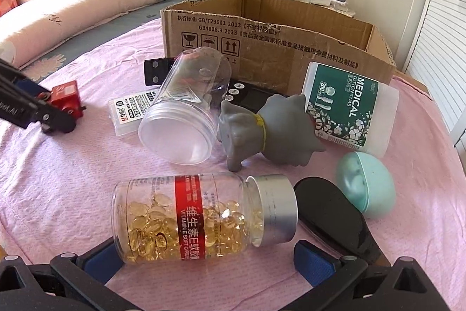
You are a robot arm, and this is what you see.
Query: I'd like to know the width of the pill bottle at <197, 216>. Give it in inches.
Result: approximately 1.7in
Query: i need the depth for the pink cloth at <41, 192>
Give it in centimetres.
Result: approximately 17.7cm
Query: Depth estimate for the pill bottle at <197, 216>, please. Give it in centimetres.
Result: approximately 12.6cm
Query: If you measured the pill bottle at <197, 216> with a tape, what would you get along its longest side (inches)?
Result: approximately 3.7in
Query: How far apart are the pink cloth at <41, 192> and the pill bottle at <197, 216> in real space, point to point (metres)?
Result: approximately 0.139m
